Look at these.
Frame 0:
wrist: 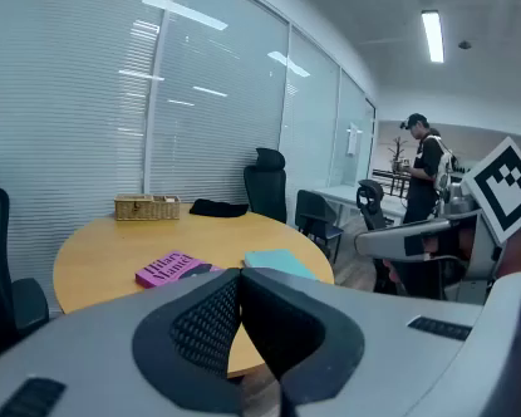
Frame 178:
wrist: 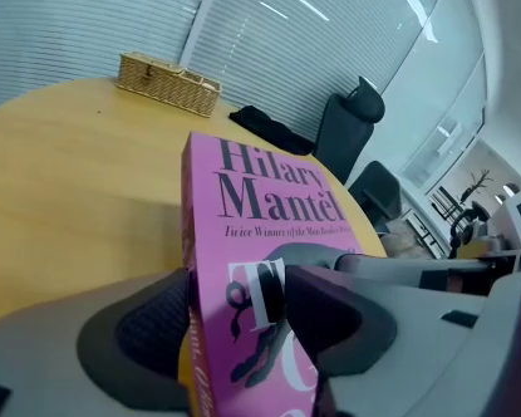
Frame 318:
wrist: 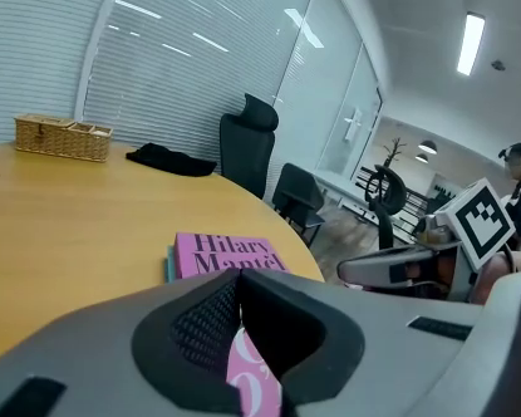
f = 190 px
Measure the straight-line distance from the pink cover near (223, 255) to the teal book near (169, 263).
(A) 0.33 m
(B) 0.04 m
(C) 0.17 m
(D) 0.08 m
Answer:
(D)
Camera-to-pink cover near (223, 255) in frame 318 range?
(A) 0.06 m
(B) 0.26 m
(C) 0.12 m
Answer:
(B)
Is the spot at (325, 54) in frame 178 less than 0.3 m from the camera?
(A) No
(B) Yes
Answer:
(A)
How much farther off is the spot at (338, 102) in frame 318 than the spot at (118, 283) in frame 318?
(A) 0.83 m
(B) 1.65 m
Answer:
(B)
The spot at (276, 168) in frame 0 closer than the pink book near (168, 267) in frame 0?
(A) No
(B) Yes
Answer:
(A)
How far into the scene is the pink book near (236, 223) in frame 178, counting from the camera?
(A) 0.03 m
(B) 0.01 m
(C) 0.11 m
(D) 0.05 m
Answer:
(C)
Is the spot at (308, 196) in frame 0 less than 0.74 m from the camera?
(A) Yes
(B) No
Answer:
(B)
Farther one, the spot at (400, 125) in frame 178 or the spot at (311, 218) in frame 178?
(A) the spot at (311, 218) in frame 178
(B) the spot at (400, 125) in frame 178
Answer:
(B)
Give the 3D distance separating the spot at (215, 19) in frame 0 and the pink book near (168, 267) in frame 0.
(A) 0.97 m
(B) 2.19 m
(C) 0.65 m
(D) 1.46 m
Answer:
(D)
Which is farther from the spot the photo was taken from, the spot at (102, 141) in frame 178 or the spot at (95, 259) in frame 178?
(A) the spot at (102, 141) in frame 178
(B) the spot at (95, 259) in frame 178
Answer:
(A)
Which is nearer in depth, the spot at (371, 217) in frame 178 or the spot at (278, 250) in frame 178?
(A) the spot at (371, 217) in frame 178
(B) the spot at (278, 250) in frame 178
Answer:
(B)
